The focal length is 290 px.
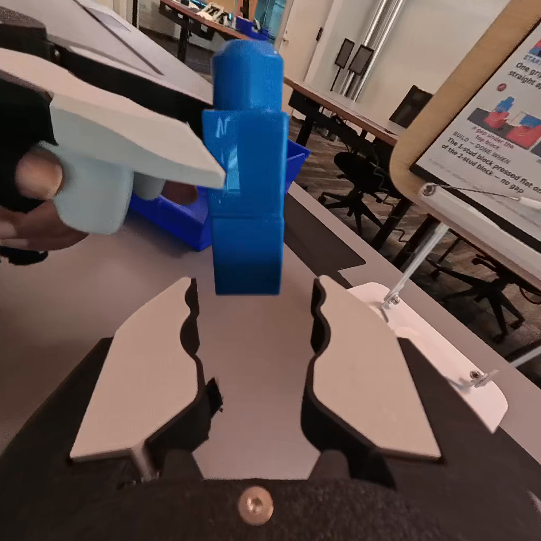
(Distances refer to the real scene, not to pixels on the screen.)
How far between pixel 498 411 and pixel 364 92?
18.128 ft

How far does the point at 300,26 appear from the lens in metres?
5.017

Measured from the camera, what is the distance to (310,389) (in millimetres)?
72

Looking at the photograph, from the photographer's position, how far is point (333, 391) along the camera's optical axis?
0.236ft

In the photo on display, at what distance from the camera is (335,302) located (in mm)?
109

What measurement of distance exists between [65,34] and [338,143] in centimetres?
493.6

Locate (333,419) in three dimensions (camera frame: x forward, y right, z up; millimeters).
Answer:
(65, 14, -35)

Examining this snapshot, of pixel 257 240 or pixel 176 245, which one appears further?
pixel 176 245

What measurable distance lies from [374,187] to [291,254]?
1971mm

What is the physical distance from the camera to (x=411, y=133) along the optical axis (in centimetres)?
34.7

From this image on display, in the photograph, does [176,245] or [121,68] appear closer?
[121,68]

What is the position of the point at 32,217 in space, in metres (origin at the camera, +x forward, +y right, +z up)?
(0.140, -0.116, 0.025)

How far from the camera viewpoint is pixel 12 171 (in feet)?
0.329

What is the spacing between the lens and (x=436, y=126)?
331mm

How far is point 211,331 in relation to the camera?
0.934ft

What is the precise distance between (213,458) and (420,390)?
18.0 cm
